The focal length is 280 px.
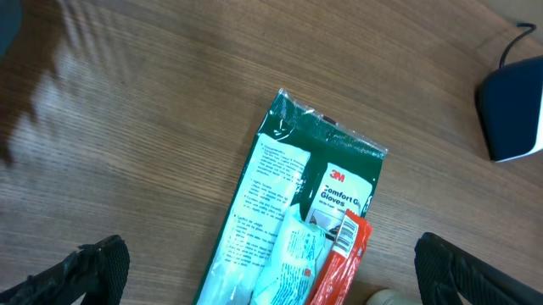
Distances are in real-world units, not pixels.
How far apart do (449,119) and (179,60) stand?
1.083ft

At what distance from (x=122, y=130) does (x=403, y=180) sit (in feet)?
0.96

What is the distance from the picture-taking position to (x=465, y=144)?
35.5 centimetres

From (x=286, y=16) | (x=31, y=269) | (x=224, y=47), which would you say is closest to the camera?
(x=31, y=269)

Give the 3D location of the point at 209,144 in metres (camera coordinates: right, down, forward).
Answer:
(-0.057, -0.008, 0.248)

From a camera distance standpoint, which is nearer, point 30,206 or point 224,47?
point 30,206

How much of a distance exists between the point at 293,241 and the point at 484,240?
28.2cm

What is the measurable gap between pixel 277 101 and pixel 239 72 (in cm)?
4.7

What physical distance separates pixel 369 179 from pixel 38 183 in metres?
0.29

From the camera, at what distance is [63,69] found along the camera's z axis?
219mm

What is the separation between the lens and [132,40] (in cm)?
23.9

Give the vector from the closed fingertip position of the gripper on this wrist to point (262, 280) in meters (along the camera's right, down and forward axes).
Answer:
(-0.007, 0.069, 0.127)

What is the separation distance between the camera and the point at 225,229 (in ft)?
0.75

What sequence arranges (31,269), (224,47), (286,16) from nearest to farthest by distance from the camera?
(31,269)
(224,47)
(286,16)

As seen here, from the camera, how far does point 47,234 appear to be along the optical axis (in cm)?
20.1

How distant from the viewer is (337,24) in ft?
1.03

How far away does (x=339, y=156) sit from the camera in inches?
10.72

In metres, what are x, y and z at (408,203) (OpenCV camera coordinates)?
(0.154, 0.058, 0.312)

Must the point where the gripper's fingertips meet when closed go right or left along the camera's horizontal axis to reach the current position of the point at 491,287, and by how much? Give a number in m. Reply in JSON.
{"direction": "right", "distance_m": 0.052}

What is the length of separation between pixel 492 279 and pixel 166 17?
0.936ft

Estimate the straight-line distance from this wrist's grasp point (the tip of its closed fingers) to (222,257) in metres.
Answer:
0.14

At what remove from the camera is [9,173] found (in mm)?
198

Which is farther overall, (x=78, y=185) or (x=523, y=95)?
(x=523, y=95)

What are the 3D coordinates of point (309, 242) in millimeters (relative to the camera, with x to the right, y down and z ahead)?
(29, 73, 223)

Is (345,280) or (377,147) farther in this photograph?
(377,147)

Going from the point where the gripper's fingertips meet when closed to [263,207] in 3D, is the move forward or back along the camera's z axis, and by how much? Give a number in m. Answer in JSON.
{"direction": "forward", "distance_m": 0.145}

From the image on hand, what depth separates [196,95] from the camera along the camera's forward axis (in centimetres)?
25.1
